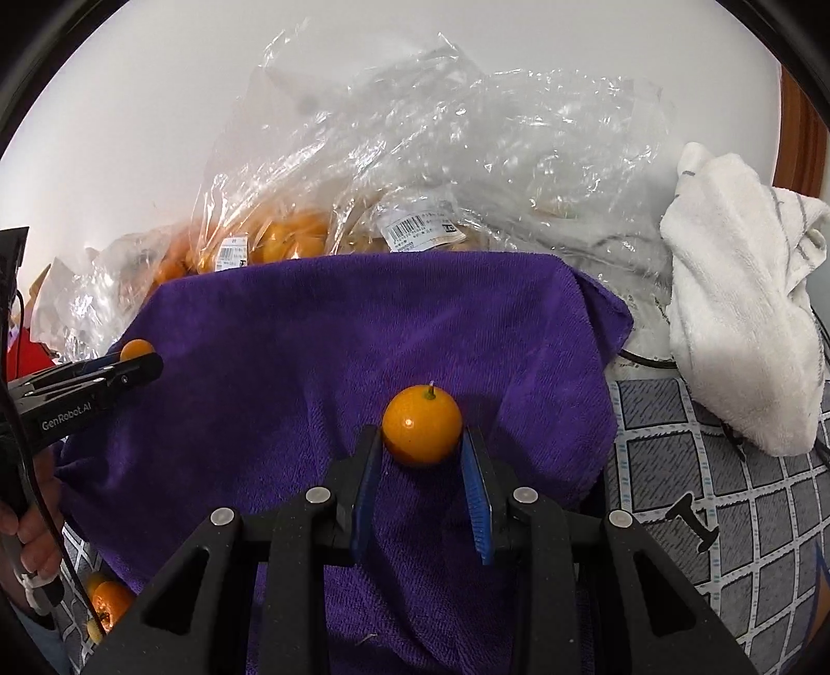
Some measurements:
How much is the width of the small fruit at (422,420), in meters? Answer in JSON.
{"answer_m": 0.029}
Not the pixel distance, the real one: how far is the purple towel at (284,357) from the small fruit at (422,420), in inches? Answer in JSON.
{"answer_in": 4.4}
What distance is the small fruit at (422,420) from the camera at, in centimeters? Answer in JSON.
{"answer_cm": 10.9}
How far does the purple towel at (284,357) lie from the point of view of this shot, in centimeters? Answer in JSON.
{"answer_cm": 18.0}
